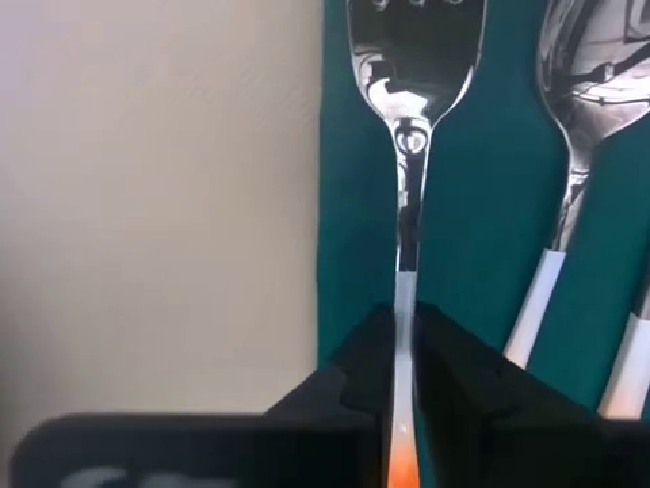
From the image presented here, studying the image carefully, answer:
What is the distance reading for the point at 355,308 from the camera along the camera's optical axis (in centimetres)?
12.3

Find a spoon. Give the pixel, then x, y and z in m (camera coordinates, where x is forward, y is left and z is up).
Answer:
(607, 68), at (0.096, -0.065, 0.041)

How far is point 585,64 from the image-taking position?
0.096 m

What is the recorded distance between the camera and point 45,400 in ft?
0.442

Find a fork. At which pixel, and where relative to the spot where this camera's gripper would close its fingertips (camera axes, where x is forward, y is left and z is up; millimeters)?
[410,82], offset (-12, 1, 53)

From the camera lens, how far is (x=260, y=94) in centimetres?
10.7

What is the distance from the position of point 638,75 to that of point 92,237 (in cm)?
13.9

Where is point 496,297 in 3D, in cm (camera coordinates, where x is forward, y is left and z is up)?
(12.0, -4.8, -1.5)

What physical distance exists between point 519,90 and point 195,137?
0.260 ft

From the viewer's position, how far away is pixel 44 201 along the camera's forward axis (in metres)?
0.115

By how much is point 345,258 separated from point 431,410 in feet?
0.167

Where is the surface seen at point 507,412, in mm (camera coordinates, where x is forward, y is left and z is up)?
(54, -23, -21)

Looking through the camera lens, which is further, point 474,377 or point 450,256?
point 450,256

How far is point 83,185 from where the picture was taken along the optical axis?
0.114 m

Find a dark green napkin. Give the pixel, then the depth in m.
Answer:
[499,204], 0.112 m

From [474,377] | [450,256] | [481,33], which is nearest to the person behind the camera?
[474,377]

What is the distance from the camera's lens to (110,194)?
0.115 m

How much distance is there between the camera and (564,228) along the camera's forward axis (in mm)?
112

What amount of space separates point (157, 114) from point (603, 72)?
0.345 ft
